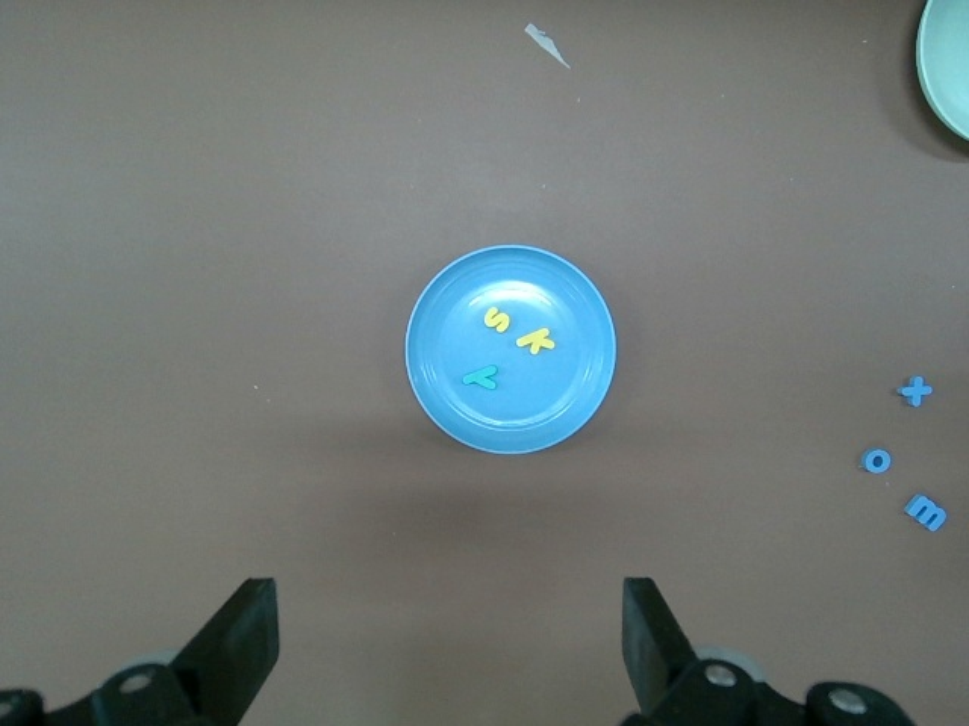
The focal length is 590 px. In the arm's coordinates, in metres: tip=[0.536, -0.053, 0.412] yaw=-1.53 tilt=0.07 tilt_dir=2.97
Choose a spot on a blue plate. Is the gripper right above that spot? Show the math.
Blue plate: at (509, 348)
Spot straight below the gripper: (485, 368)
Offset right in the image ≈ 0.025 m
Offset up in the image ≈ 0.018 m
Image right, in the arm's axes = (cos(yaw), sin(yaw)) = (cos(-1.53), sin(-1.53)) = (0.041, -0.999)
Image up, in the arm's axes = (-sin(yaw), cos(yaw)) = (0.999, 0.041)
Move = offset right × image right + offset up × image up = 0.025 × (0.041, -0.999) + 0.018 × (0.999, 0.041) = (0.019, -0.024) m
Goal = tip + move = (0.536, -0.053) + (0.019, -0.024) = (0.555, -0.077) m
Length of the move = √(0.019² + (-0.024)²) = 0.031 m
Lined up (within 0.02 m)? 0.031 ≥ 0.02, so no
